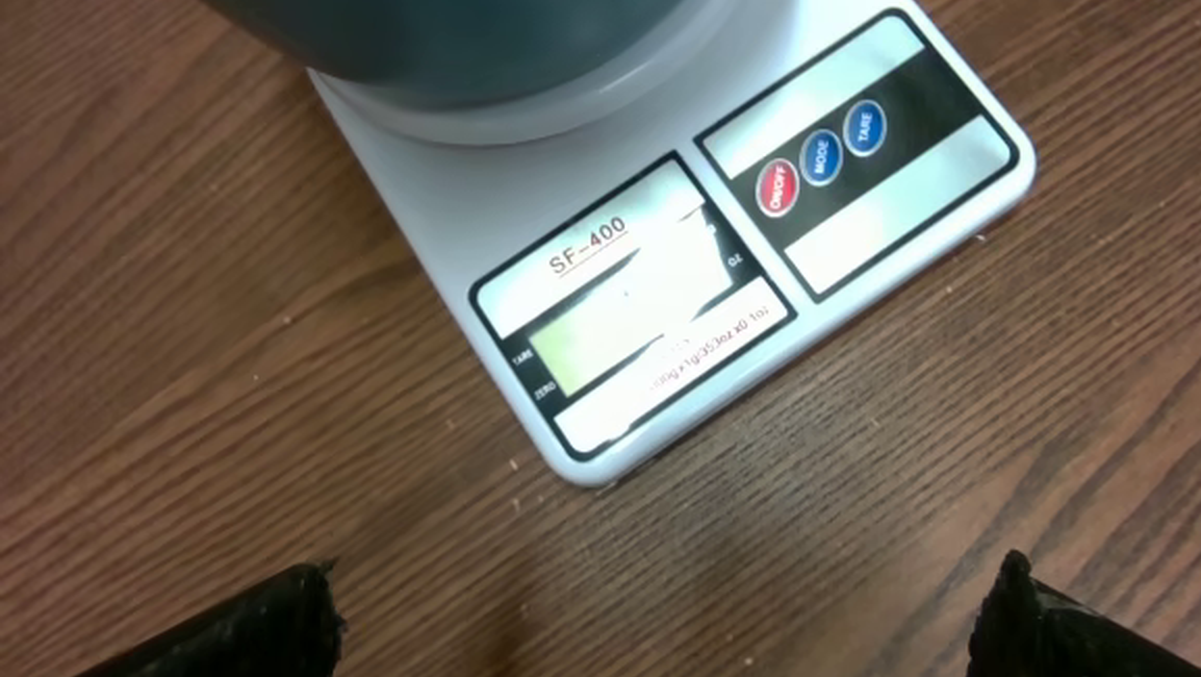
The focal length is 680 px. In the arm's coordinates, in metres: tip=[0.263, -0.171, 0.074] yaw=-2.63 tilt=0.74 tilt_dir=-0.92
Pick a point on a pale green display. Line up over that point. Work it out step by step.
Pale green display: at (615, 330)
Going straight down, the gripper lands at: (705, 585)
Offset right in the picture: about -0.022 m
Offset up in the picture: about 0.064 m
Picture right, in the arm's axes = (cos(yaw), sin(yaw)) = (cos(-2.63), sin(-2.63)) = (-0.872, -0.490)
Picture up, in the arm's axes = (-sin(yaw), cos(yaw)) = (0.490, -0.872)
Move = offset right * picture right + offset up * picture up = -0.022 * (-0.872, -0.490) + 0.064 * (0.490, -0.872) = (0.051, -0.045) m
New position = tip + move = (0.263, -0.171) + (0.051, -0.045) = (0.314, -0.216) m
Distance to move = sqrt(0.051^2 + (-0.045)^2) = 0.068 m
Lined up to begin with (within 0.02 m)? 0.068 >= 0.02, so no
